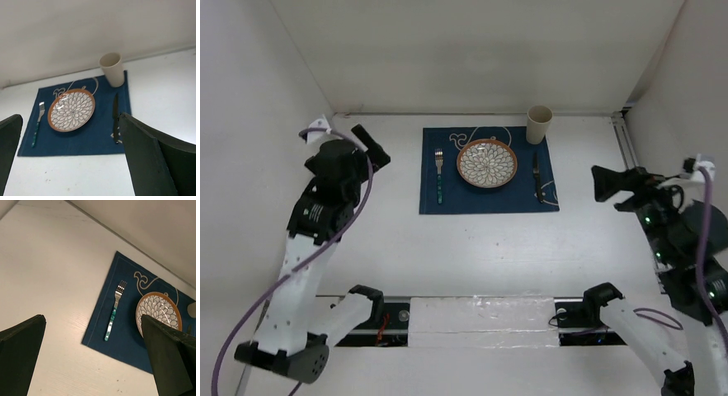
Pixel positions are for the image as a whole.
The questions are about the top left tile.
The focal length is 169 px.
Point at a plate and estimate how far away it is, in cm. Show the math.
Location: (71, 110)
Edges: (55, 129), (87, 91)
Size in the image = √((87 - 55)² + (129 - 91)²) = 50 px
Actual size ≈ 20.6 cm
Depth = focal length × actual size / size in the image = 169 × 20.6 / 50 = 69.6 cm
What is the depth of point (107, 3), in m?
0.611
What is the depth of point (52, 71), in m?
0.923
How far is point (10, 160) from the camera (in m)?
0.122
